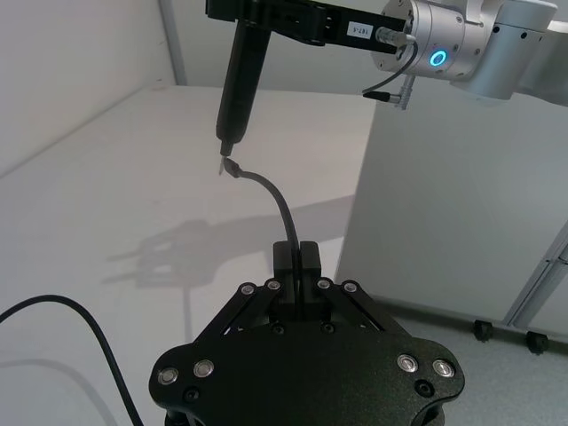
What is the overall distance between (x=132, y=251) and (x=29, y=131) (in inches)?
14.37

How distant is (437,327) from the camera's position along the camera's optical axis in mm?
1111

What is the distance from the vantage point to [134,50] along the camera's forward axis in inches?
32.62

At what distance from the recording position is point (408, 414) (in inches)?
3.54

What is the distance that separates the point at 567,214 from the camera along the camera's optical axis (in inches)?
32.29

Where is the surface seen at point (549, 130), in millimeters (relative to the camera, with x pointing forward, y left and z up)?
(735, -567, 180)

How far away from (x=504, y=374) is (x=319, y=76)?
3.180 feet

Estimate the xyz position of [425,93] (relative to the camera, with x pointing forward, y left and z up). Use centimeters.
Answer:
(76.8, -31.5, 26.7)

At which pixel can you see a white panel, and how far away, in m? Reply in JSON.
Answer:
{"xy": [443, 203], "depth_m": 0.906}

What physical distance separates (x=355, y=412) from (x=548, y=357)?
1.28 meters

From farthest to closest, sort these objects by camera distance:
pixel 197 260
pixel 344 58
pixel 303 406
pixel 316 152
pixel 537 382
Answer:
pixel 537 382, pixel 344 58, pixel 316 152, pixel 197 260, pixel 303 406

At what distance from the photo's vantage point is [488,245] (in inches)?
36.77

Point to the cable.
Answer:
(281, 209)

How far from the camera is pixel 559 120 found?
72.0 cm

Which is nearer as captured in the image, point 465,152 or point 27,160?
point 27,160

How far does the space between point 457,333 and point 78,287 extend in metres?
1.10

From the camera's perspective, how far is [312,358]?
106 millimetres

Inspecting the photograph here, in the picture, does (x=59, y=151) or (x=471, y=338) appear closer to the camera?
(x=59, y=151)

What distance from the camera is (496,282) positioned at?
99.4cm

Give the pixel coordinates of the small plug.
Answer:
[231, 167]
